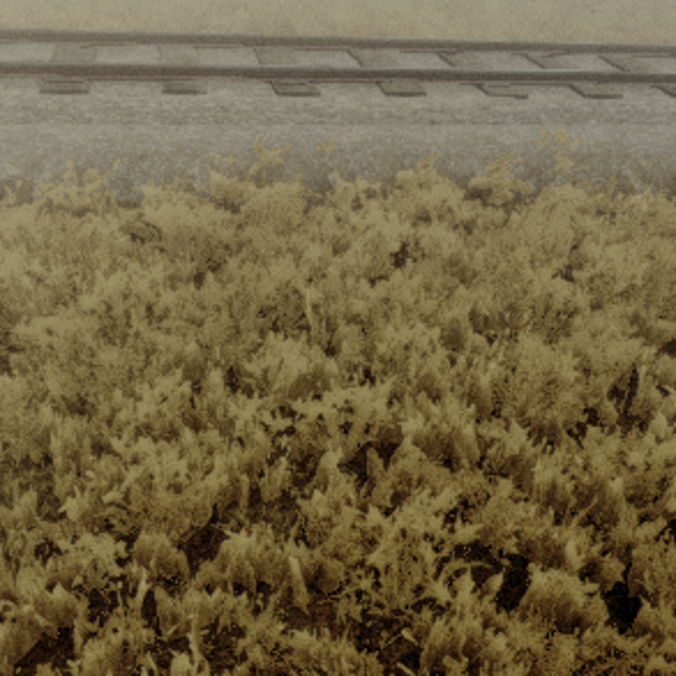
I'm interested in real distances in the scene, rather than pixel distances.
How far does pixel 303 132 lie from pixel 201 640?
6.00 meters

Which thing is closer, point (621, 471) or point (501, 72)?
point (621, 471)

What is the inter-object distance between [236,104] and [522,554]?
6126 mm

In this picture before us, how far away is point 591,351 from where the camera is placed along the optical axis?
222 inches

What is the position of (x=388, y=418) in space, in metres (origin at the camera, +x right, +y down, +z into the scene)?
(0.30, 0.48, 4.62)

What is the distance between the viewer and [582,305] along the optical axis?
603 centimetres

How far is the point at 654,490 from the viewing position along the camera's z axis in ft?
15.3

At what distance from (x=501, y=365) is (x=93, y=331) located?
3.07 m

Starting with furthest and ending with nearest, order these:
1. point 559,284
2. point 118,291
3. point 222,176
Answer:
point 222,176 → point 559,284 → point 118,291

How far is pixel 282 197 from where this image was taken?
6743 mm

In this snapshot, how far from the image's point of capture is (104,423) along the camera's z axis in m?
4.70

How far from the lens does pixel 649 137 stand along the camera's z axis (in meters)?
9.25

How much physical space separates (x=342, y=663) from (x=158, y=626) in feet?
3.29

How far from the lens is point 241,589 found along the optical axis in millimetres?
4147

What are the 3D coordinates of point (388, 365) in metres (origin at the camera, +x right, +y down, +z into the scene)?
(0.36, 0.19, 5.48)

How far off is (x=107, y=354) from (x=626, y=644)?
10.6 feet

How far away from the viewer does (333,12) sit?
12866 millimetres

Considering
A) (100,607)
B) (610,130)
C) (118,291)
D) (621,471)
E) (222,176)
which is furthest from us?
(610,130)

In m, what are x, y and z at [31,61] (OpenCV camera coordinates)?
(-3.66, -3.31, 8.41)

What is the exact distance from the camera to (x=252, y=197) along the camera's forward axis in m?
6.98

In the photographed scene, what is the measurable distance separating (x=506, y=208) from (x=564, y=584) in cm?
501

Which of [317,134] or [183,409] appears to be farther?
[317,134]

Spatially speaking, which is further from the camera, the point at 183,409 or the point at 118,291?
the point at 118,291
